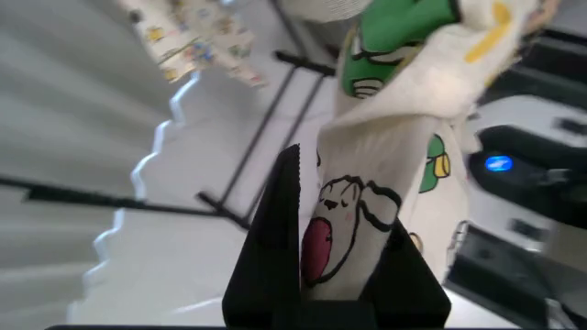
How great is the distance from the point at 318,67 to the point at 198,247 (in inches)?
36.96

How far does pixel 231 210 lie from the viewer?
1275 millimetres

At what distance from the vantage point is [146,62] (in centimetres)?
130.5

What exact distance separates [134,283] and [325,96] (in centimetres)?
122.8

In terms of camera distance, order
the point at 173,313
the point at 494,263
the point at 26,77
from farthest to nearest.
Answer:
the point at 173,313, the point at 26,77, the point at 494,263

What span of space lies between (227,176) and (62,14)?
822 millimetres

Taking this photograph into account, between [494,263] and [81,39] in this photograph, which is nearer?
[494,263]

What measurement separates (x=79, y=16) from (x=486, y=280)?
1365 mm

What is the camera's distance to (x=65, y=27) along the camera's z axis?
101.2 cm

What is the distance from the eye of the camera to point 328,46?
3.573ft

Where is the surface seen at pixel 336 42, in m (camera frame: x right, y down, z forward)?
(0.149, -0.437, 1.043)

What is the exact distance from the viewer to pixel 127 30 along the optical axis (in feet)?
3.876

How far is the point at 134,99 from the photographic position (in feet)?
4.340

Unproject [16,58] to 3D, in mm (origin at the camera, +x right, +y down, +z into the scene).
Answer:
(-894, -350, 939)

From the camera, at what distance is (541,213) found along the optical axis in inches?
10.52

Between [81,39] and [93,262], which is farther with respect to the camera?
[93,262]

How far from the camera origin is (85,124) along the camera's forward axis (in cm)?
119.3

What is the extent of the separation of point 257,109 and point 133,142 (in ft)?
2.047

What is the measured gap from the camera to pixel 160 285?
4.357 feet

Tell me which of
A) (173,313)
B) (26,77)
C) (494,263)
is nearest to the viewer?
(494,263)

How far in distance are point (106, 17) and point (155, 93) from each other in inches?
14.79

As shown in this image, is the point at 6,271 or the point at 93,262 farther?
the point at 93,262

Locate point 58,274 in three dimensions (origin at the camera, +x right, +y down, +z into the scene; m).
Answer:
(-1.074, 0.492, 1.328)
